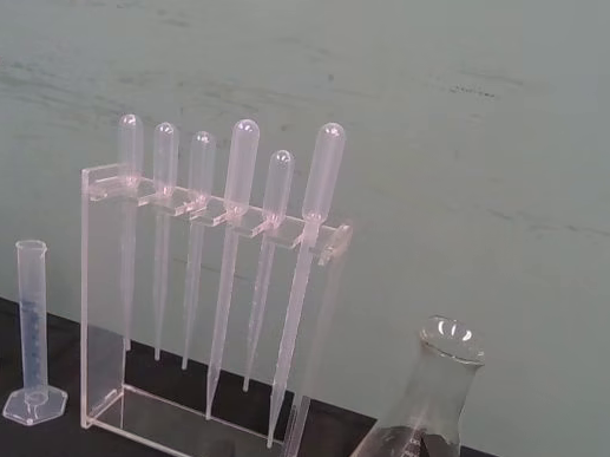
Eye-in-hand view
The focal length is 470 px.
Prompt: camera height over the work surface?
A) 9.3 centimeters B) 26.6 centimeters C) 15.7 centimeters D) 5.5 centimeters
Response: B) 26.6 centimeters

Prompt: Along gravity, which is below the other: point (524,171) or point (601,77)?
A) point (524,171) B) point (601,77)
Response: A) point (524,171)

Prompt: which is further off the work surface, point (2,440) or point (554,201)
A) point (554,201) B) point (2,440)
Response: A) point (554,201)

